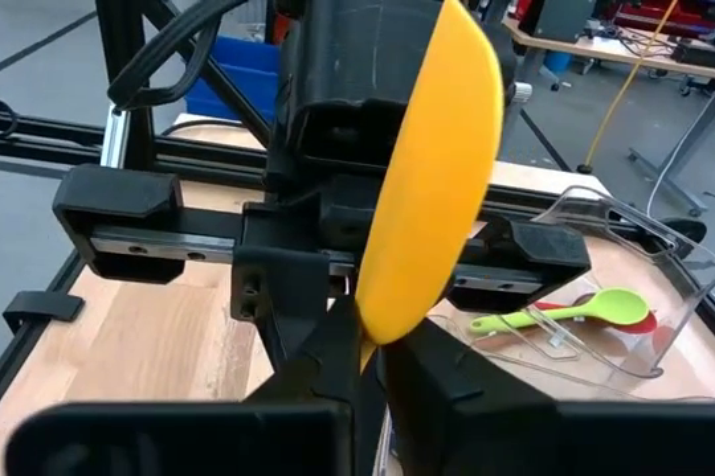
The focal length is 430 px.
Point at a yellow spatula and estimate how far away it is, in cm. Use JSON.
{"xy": [448, 140], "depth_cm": 6.9}
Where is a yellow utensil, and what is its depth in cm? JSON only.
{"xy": [616, 304], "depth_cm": 47.6}
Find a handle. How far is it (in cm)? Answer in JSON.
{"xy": [486, 324], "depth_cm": 45.4}
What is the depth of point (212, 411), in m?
0.035
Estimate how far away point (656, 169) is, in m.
2.927
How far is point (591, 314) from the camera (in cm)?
47.2
